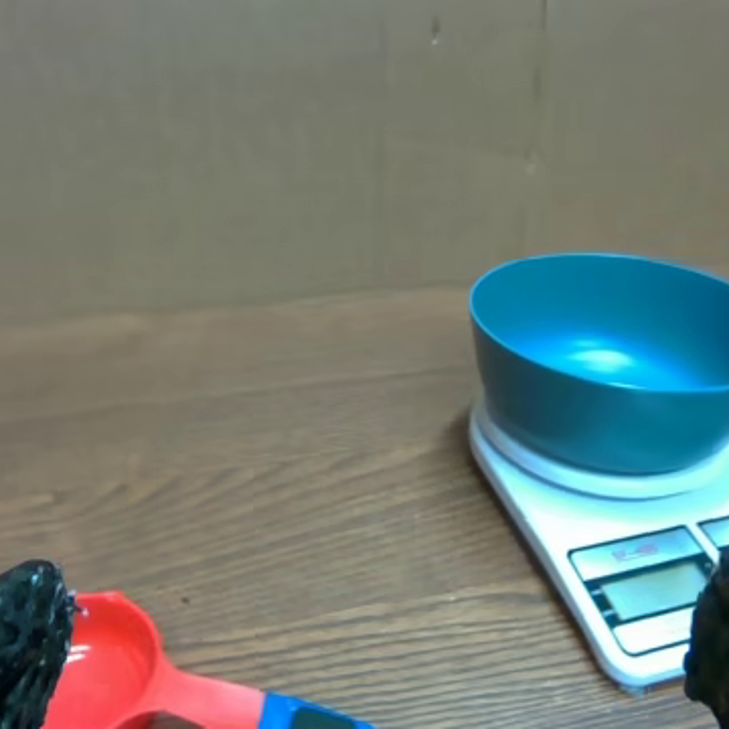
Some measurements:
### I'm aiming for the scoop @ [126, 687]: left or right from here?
left

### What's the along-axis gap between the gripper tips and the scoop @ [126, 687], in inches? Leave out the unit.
4.0

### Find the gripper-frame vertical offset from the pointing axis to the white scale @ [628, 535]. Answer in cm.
down by 14.0

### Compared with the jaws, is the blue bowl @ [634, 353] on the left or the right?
right

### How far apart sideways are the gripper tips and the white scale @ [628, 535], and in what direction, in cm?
right by 11.5

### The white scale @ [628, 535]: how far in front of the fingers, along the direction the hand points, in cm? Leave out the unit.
17.8

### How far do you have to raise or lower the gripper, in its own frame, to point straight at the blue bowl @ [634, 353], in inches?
down by 4.1

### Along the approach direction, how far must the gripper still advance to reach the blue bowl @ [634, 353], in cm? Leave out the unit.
31.1

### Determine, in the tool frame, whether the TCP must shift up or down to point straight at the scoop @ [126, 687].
down

